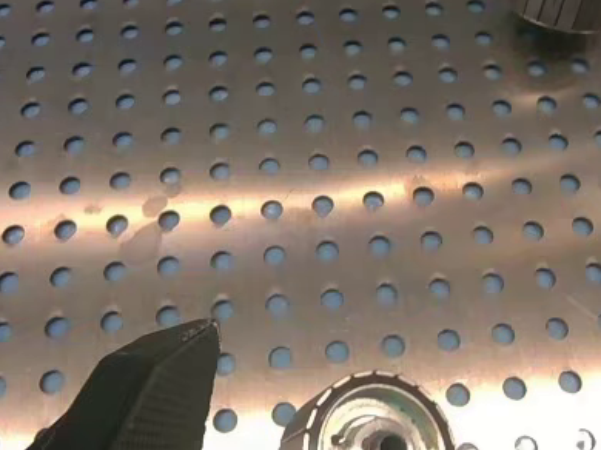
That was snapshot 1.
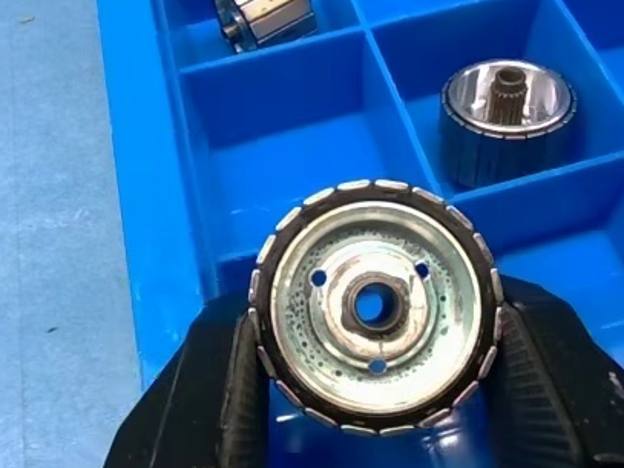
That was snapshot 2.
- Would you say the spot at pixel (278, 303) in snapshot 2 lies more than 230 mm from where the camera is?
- No
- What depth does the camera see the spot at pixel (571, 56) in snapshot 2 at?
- Approx. 152 mm
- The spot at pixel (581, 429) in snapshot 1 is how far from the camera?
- Approx. 166 mm
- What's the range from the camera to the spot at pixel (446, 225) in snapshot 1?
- Approx. 198 mm
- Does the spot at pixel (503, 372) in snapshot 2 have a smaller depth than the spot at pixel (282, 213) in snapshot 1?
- Yes
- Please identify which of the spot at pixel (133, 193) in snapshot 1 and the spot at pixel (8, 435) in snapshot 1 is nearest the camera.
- The spot at pixel (8, 435) in snapshot 1
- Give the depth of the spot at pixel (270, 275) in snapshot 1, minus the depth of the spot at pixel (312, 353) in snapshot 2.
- 100 mm
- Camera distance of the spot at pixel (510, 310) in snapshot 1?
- Approx. 183 mm
